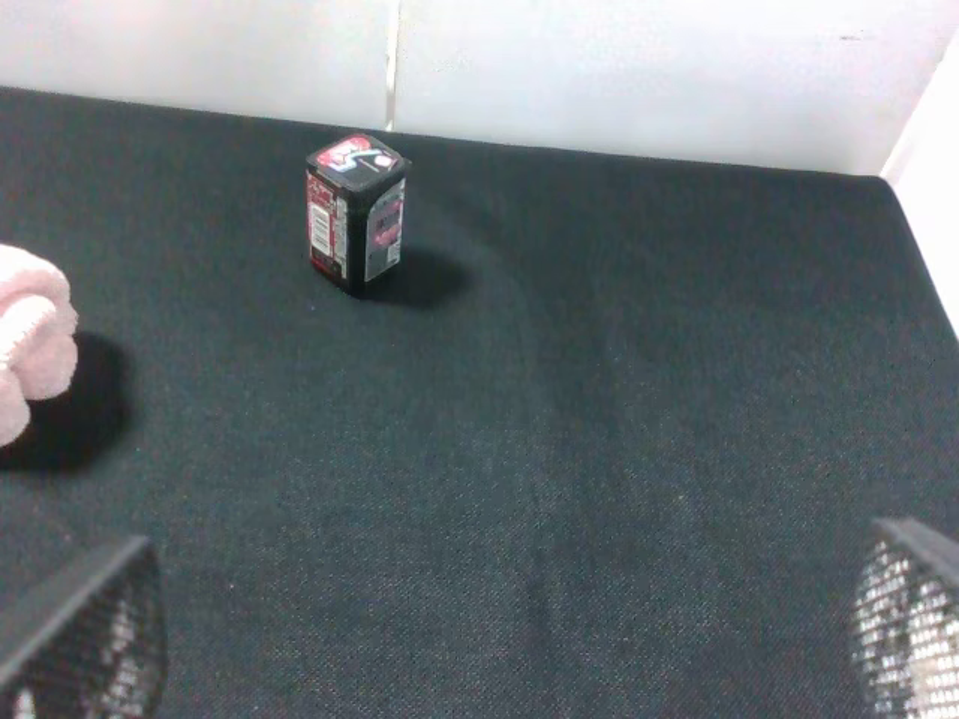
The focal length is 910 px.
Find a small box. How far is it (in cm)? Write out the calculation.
Position in the image: (355, 210)
Edges: (346, 290), (359, 133)
Apparent size = sqrt((359 - 346)^2 + (290 - 133)^2) = 158 px
Real size ≈ 8.8 cm
Distance from the camera = focal length * real size / apparent size = 910 * 8.8 / 158 = 50.7 cm
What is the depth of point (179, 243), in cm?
54.4
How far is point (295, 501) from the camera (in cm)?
43.7
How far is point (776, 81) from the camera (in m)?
0.643
